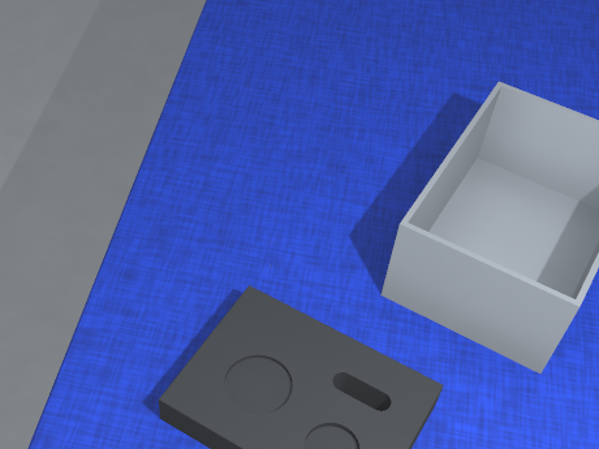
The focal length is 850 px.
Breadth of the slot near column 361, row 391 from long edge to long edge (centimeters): 1.4
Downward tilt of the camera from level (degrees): 48
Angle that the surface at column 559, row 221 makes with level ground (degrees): 0
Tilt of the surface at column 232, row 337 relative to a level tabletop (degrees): 0
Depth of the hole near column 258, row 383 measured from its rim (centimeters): 0.3
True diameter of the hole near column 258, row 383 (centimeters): 4.3
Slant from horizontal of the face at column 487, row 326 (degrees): 90
